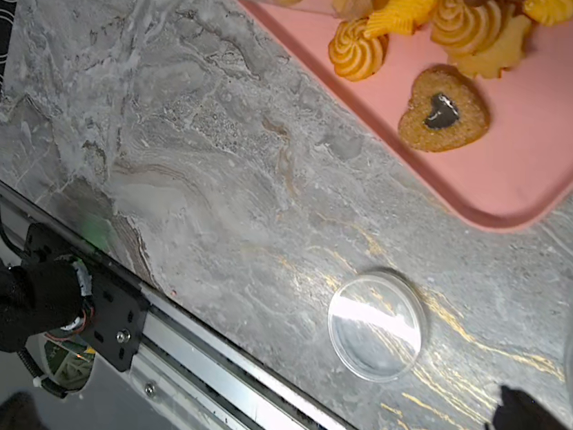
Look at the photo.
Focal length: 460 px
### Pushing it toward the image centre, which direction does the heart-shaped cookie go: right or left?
Left

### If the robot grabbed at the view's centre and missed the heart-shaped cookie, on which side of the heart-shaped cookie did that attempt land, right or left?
Left

